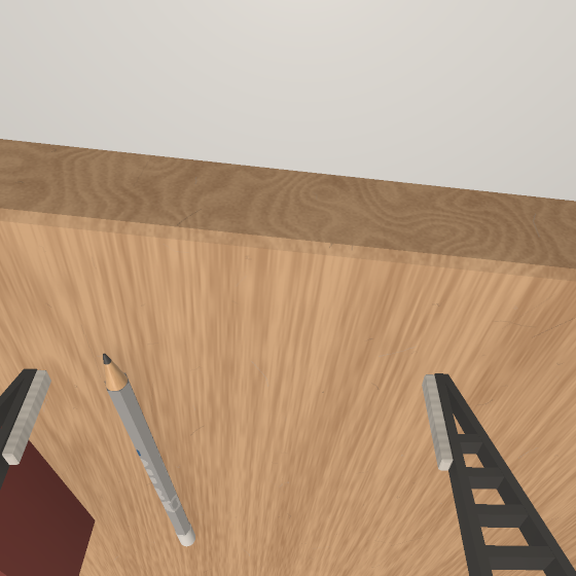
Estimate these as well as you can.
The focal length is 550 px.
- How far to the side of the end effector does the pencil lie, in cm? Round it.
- Left by 3 cm
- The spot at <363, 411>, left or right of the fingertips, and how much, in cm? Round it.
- Right by 4 cm
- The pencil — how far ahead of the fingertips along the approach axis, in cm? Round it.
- ~1 cm
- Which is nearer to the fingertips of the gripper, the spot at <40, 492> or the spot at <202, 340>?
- The spot at <202, 340>
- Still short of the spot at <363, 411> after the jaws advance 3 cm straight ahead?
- No
